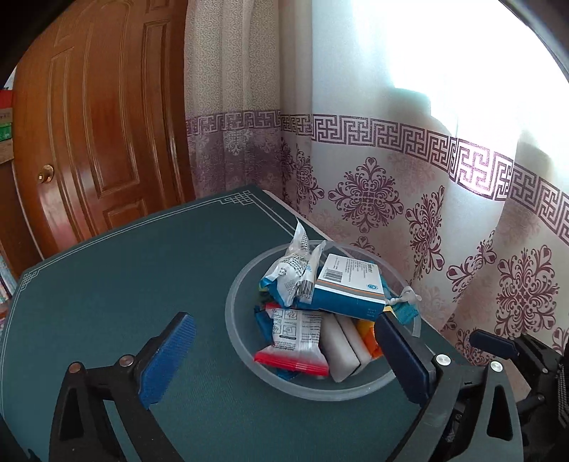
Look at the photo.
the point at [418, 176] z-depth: 10.9 inches.
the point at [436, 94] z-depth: 7.4 inches.
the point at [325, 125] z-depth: 12.2 inches.
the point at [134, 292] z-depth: 10.9 inches.
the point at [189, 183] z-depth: 32.1 inches.
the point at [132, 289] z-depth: 11.0 inches.
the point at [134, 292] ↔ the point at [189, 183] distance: 26.0 inches.
